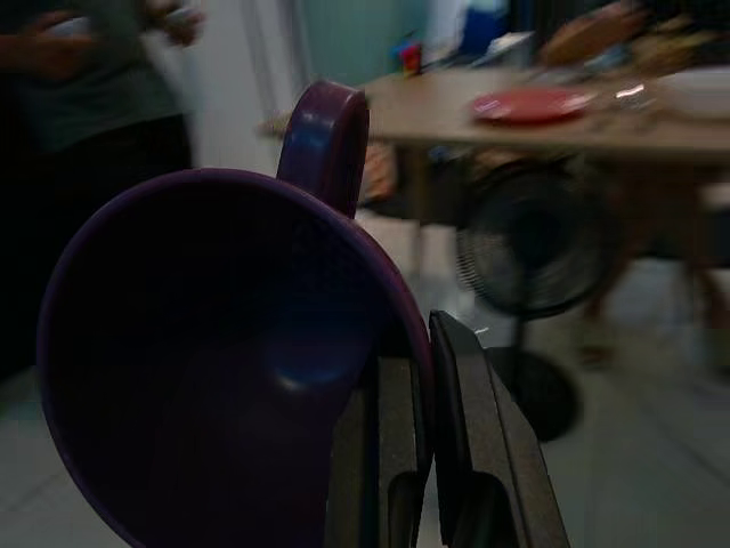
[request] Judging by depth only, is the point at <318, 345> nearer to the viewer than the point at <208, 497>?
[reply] No.
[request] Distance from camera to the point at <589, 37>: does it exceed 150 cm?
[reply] No.
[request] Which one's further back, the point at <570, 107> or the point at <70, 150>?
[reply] The point at <70, 150>.
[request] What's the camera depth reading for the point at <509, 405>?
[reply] Approximately 7.4 cm.
